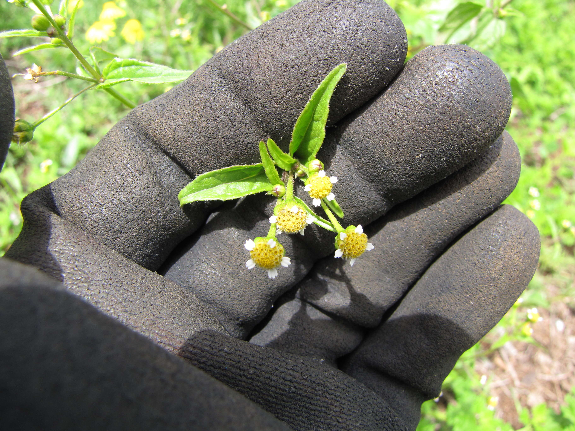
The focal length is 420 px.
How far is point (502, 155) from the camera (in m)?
0.082
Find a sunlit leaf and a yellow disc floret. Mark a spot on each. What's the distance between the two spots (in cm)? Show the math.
Sunlit leaf: at (314, 118), depth ≈ 7.5 cm
Yellow disc floret: at (267, 253), depth ≈ 7.6 cm
Offset in the image plane ≈ 2.6 cm
Depth offset = 7.6 - 7.5 = 0.1 cm
Distance = sqrt(offset in the image plane^2 + depth offset^2) = sqrt(2.6^2 + 0.1^2) = 2.6 cm
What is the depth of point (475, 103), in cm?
7.2
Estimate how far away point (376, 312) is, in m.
0.092
